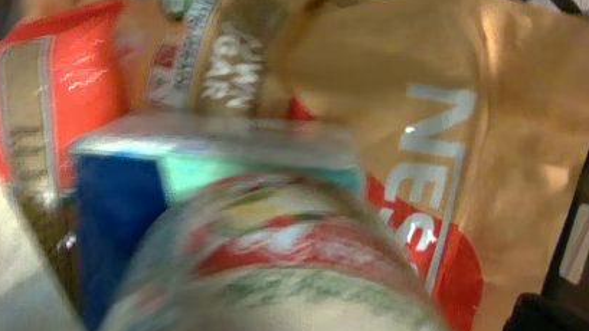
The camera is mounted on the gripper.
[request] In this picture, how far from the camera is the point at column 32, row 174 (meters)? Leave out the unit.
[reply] 0.154
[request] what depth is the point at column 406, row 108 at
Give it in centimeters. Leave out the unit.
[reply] 15.8
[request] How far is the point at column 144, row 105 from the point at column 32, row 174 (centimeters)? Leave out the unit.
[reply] 4.5
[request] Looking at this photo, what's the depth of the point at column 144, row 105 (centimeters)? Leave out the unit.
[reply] 15.6
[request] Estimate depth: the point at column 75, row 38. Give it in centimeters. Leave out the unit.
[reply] 15.4
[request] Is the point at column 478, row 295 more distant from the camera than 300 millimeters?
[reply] no
